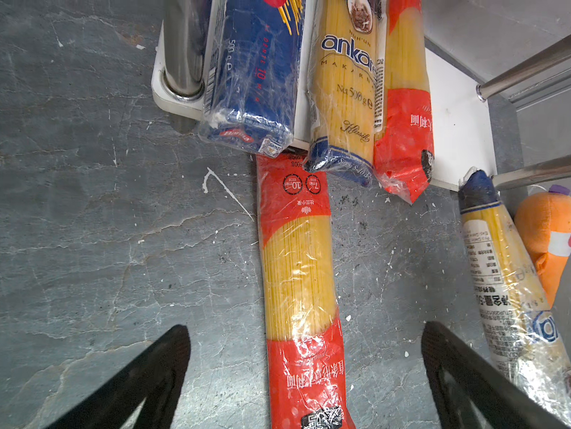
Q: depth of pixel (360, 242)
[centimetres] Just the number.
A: 32.0
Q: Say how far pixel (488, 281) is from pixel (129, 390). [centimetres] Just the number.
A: 26.2
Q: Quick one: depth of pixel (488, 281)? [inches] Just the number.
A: 8.0
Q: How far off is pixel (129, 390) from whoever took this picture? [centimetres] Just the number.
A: 7.4
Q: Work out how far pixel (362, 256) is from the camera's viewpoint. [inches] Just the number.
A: 12.5
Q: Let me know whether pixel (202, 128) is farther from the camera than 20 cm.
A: Nope
